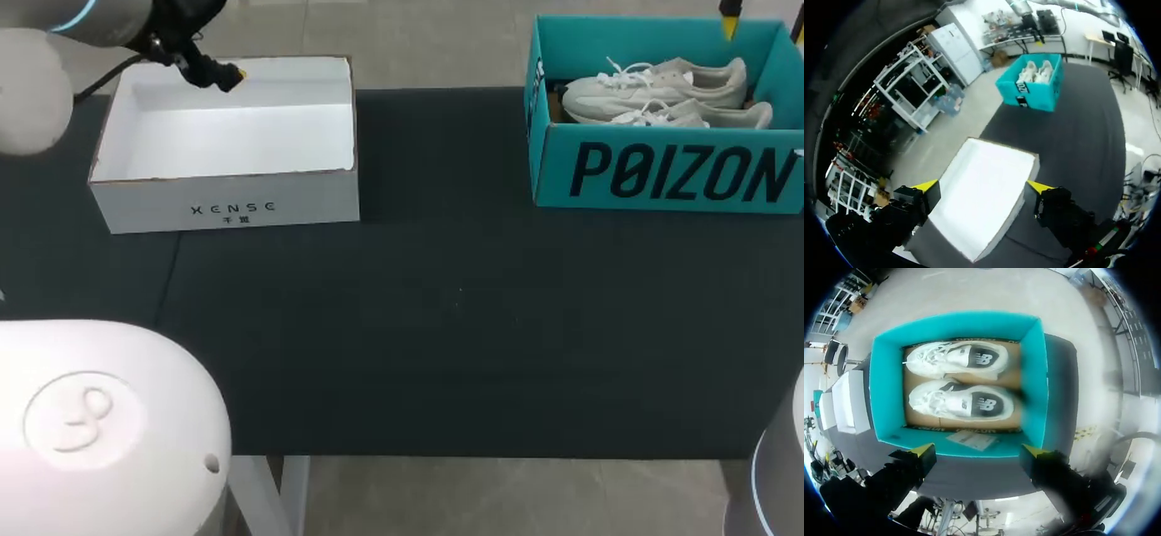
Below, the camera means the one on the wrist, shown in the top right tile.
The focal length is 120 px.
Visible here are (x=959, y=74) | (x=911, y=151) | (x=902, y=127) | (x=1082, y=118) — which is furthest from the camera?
(x=902, y=127)

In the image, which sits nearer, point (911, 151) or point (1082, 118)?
point (1082, 118)

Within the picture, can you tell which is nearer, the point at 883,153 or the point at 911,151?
the point at 911,151

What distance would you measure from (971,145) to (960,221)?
328 mm

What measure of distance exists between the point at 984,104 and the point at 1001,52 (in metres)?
2.052

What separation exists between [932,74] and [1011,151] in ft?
9.383

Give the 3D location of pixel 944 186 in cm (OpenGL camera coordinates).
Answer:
(-15.8, -19.7, -42.9)

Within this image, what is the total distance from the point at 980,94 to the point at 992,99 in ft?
1.440

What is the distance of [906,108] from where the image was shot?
2.196 metres

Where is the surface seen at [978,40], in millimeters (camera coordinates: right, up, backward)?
(-133, 2839, -2590)

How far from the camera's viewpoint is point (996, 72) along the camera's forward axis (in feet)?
9.133

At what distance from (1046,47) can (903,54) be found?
342.4 centimetres

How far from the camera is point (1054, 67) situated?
23.17 inches

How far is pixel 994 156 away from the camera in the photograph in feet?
1.607

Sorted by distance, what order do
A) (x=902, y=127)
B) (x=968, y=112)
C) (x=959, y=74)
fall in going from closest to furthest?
(x=968, y=112) < (x=959, y=74) < (x=902, y=127)

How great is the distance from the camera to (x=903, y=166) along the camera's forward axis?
2255 mm

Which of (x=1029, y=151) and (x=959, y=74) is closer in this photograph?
(x=1029, y=151)

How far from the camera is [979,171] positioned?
1.580ft

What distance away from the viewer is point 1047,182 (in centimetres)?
33.5

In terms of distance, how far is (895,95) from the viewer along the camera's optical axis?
1.893 metres

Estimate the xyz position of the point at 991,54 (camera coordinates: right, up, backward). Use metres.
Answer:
(0.235, 2.509, -2.951)

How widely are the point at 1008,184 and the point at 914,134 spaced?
318.7 centimetres

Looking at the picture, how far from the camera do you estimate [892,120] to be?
2861 millimetres
